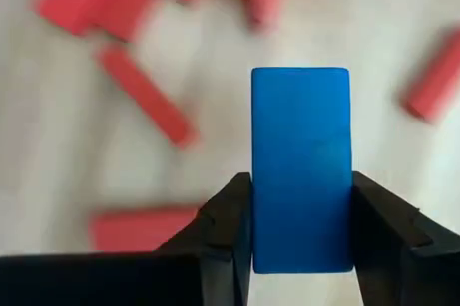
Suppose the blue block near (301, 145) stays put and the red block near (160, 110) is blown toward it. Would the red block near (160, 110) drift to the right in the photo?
yes

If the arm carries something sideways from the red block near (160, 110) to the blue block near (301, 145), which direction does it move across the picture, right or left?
right

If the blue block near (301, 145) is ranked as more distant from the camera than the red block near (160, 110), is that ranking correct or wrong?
wrong

